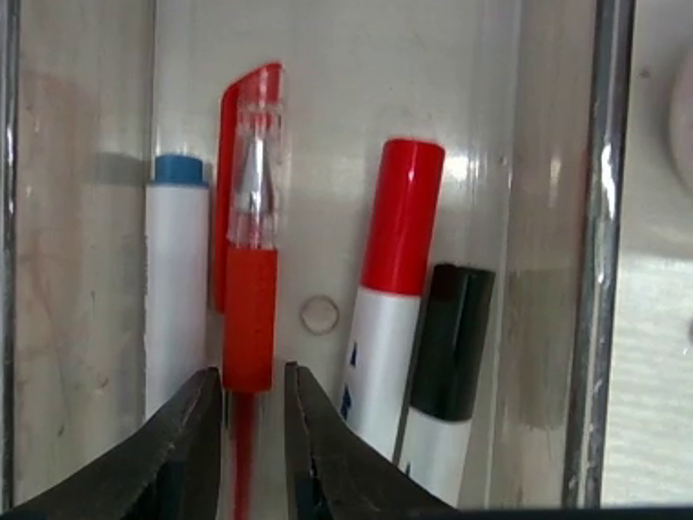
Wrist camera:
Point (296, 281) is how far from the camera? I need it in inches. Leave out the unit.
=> 6
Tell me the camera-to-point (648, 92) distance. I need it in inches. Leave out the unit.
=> 6
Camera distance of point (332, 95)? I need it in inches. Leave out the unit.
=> 6
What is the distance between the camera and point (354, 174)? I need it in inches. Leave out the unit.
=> 6
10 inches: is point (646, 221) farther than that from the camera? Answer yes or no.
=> no
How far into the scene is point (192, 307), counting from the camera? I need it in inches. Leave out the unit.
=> 6
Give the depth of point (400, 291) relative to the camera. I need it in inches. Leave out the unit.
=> 6
